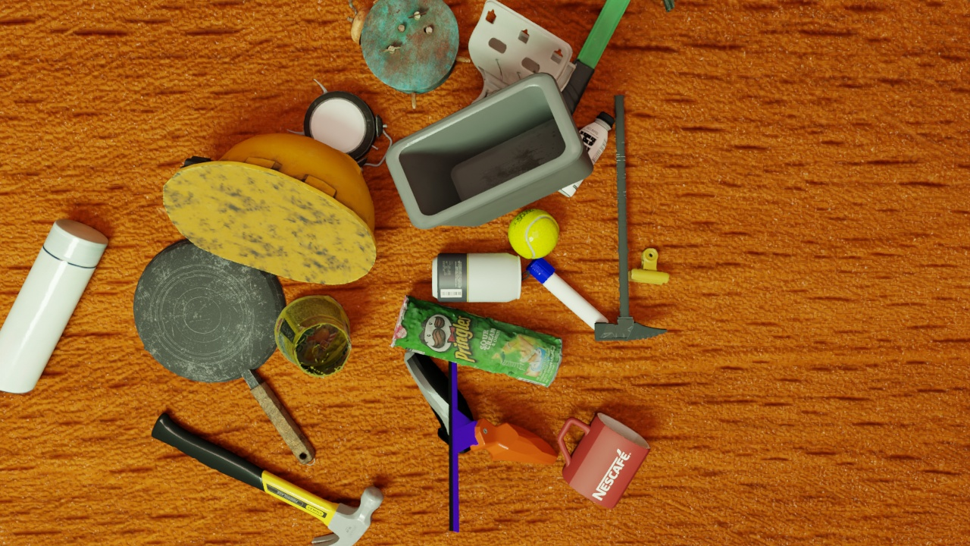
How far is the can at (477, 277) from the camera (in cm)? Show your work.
Edges: (431, 278), (522, 278)
Actual span parallel to the image plane ~ 11.9 cm
Span in pixels = 522 - 431 = 91 px
Focal length ~ 700 px
Depth = focal length * actual span / span in pixels = 700 * 11.9 / 91 = 91.5 cm
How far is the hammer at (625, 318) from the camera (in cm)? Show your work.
Edges: (614, 97), (657, 336)
Actual span parallel to the image plane ~ 32.2 cm
Span in pixels = sqrt((657 - 614)**2 + (336 - 97)**2) = 243 px
Depth = focal length * actual span / span in pixels = 700 * 32.2 / 243 = 92.8 cm
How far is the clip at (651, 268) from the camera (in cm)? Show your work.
Edges: (629, 275), (669, 275)
Actual span parallel to the image plane ~ 5.5 cm
Span in pixels = 669 - 629 = 40 px
Depth = focal length * actual span / span in pixels = 700 * 5.5 / 40 = 96.2 cm
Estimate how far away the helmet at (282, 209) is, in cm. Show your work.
Edges: (164, 185), (376, 250)
Actual span parallel to the image plane ~ 27.2 cm
Span in pixels = sqrt((376 - 164)**2 + (250 - 185)**2) = 222 px
Depth = focal length * actual span / span in pixels = 700 * 27.2 / 222 = 85.8 cm
